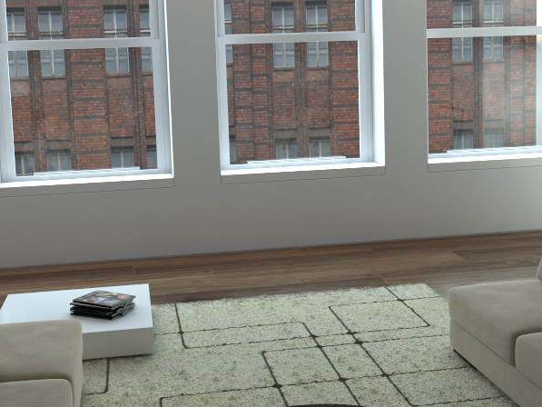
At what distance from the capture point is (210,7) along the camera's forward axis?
258 inches

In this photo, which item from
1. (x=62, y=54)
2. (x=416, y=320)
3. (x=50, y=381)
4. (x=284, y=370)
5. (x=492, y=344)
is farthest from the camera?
(x=62, y=54)

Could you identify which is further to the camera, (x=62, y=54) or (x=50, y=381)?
(x=62, y=54)

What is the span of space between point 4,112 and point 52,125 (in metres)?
0.41

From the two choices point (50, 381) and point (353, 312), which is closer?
point (50, 381)

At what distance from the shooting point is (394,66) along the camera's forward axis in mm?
6921

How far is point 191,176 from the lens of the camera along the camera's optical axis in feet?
22.2

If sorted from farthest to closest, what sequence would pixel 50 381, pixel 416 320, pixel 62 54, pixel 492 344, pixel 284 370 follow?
pixel 62 54, pixel 416 320, pixel 284 370, pixel 492 344, pixel 50 381

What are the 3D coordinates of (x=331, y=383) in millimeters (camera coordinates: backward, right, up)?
(-4095, 303, -896)

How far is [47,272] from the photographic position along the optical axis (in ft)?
21.2

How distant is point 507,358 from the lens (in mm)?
3762

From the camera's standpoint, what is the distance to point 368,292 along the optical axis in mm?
5591

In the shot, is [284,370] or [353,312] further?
[353,312]

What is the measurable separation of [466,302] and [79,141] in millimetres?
3907

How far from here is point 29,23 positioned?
263 inches

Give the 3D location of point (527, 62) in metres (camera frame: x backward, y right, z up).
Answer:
(-7.49, 2.39, 1.32)

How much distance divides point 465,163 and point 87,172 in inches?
131

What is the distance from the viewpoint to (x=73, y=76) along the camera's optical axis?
6.78 m

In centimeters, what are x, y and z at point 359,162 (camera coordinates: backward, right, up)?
(-735, 81, 38)

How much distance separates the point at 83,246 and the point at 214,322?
2.07m

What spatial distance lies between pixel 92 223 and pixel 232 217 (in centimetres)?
118

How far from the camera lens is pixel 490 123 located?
24.7 ft

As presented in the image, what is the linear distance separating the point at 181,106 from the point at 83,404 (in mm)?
3247
